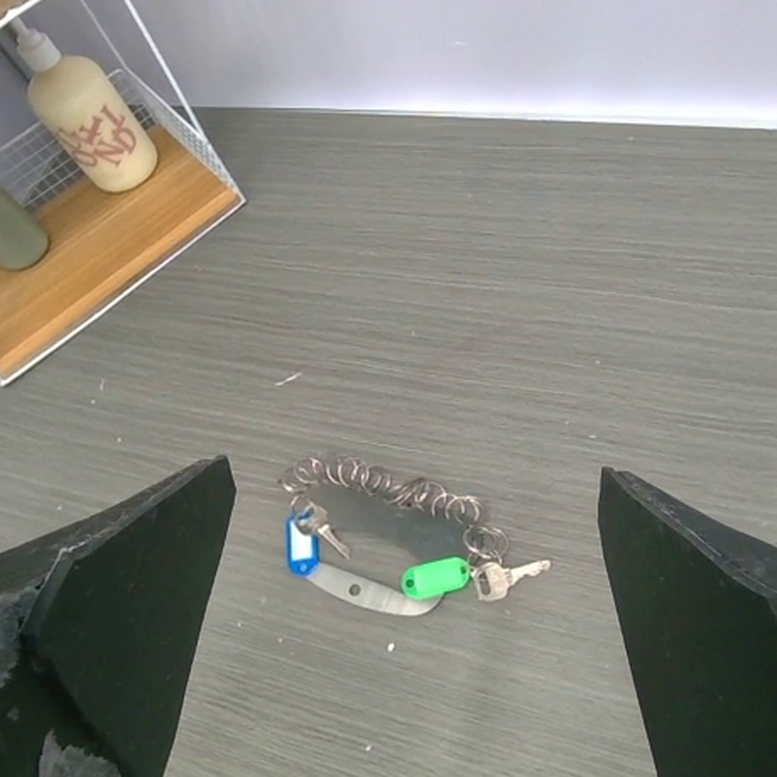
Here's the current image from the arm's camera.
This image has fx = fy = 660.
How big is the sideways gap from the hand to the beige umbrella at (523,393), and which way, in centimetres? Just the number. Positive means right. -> Not in view
